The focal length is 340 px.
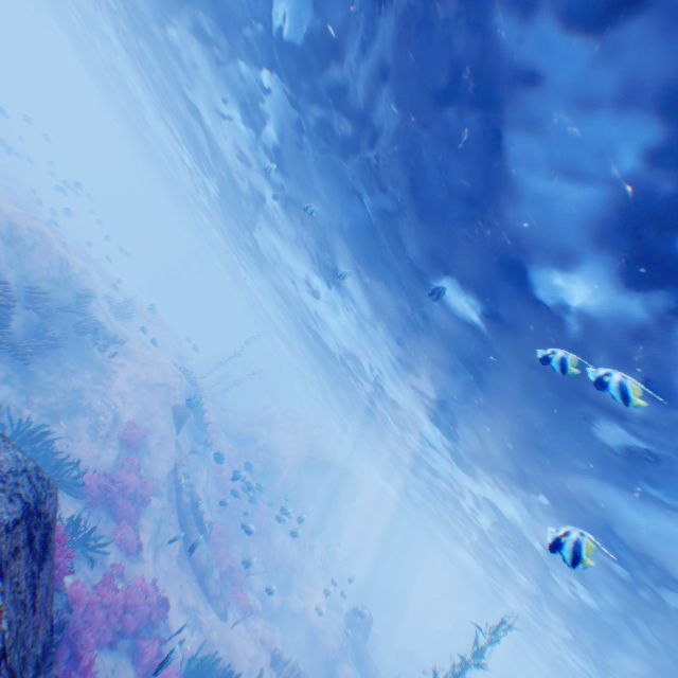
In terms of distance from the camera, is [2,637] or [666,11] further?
[666,11]

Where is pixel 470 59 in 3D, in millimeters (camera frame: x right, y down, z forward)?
(2342, -4957, 6020)

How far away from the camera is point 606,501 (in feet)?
34.3

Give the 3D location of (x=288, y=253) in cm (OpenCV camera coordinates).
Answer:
(-314, -531, 2112)

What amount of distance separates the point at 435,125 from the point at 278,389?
183 ft

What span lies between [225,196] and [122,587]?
23.6 meters

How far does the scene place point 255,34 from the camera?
10.5 meters

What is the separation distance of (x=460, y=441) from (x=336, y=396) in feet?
74.2

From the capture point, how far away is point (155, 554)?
1264cm

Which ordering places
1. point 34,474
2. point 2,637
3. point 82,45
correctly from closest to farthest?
point 2,637, point 34,474, point 82,45

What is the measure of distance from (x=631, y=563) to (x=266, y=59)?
20.5 meters

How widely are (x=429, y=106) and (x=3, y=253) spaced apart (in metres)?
14.1

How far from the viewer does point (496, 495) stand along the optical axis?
687 inches

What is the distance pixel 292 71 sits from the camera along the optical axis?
1018 cm

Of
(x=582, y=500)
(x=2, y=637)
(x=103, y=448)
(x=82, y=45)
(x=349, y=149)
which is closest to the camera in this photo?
(x=2, y=637)

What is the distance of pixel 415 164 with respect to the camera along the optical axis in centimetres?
850

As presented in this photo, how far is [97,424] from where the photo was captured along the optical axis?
13836 millimetres

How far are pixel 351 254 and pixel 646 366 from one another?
405 inches

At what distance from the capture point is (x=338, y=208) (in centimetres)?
1286

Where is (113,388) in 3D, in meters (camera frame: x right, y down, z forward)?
(-10.74, 2.35, 16.17)

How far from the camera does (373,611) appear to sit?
41188 millimetres

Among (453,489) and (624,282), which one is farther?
(453,489)
